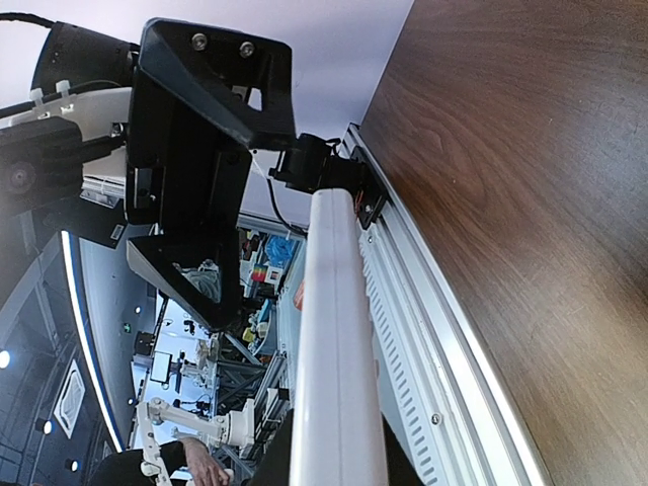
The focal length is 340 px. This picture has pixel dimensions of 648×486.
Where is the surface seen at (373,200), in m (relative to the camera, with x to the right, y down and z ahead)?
(0.065, -0.058, 0.498)

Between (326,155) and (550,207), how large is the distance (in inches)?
14.24

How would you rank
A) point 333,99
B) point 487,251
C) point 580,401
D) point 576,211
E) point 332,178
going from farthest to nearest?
point 333,99, point 332,178, point 487,251, point 576,211, point 580,401

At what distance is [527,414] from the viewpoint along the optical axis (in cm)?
18.7

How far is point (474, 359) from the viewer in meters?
0.253

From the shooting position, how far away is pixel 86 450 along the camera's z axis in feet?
12.144

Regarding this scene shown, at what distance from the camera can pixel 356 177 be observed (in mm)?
538

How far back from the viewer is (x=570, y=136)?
7.89 inches

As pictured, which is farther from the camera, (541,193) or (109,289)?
(109,289)

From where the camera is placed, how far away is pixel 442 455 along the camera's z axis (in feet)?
0.809

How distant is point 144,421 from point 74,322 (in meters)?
4.185

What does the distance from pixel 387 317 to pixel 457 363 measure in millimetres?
135

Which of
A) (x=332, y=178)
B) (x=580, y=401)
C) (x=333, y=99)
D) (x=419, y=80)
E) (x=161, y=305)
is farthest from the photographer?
(x=161, y=305)

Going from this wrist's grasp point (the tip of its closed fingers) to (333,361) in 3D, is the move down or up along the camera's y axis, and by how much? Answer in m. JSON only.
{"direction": "up", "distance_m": 0.031}

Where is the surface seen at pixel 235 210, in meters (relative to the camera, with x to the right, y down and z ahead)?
(-0.054, -0.018, 0.194)

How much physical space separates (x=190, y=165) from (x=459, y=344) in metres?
0.251

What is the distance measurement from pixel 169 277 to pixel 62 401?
5310mm

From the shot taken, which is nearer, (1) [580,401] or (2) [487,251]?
(1) [580,401]

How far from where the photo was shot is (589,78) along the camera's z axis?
0.183 m

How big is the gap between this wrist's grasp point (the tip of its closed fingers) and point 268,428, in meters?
0.794

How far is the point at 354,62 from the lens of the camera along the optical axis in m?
0.617

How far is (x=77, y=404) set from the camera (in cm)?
368.0

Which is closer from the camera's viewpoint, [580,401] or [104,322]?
[580,401]

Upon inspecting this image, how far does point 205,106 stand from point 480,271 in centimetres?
25.3

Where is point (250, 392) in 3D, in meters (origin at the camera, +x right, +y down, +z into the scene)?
(-0.828, 1.606, 3.344)

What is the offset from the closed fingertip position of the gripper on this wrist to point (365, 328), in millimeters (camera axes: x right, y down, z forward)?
(6, -35, -19)

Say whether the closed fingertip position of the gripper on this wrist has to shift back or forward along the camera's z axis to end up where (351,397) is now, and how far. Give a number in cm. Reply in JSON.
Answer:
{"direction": "back", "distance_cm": 3.5}
